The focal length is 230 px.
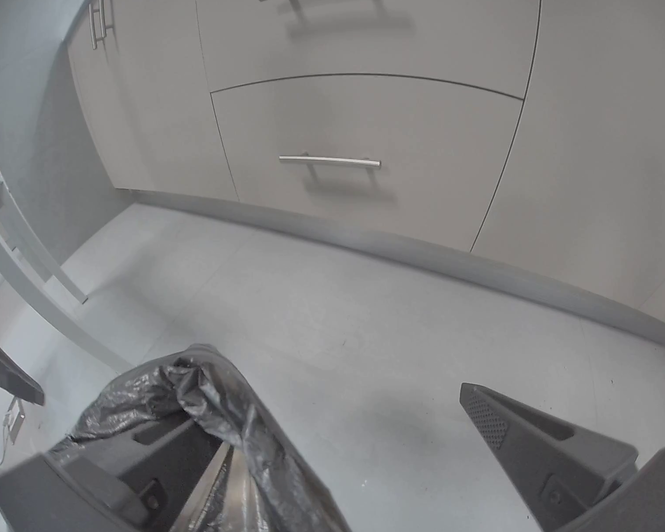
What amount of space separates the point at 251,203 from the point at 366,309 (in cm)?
30.0

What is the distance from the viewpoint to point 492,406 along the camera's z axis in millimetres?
60

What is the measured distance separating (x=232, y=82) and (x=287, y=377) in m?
0.453

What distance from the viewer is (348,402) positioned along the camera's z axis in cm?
27.1

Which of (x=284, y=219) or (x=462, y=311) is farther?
(x=284, y=219)

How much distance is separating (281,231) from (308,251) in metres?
0.109

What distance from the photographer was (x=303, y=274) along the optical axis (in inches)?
17.52

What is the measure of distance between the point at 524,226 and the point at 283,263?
42.7 centimetres

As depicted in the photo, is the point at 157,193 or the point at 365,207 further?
the point at 157,193

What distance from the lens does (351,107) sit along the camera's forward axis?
0.815 feet

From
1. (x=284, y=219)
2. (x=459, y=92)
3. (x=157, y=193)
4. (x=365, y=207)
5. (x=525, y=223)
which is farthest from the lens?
(x=157, y=193)

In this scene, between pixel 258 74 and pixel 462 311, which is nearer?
pixel 258 74

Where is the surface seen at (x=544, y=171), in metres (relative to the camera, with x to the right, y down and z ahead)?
(0.241, -0.112, 0.186)

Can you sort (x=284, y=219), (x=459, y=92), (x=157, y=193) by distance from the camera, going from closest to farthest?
(x=459, y=92), (x=284, y=219), (x=157, y=193)

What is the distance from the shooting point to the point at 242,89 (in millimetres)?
284

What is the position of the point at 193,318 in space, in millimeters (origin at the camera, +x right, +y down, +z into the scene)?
(-260, 95, 381)

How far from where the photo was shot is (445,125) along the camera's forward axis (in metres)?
0.215

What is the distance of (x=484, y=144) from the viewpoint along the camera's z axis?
20.7 cm

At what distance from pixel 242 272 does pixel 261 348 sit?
0.601ft

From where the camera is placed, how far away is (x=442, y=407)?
0.252m

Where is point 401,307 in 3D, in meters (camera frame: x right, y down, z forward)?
(0.119, 0.072, 0.376)

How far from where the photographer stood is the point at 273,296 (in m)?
0.409

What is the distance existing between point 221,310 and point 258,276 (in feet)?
0.324
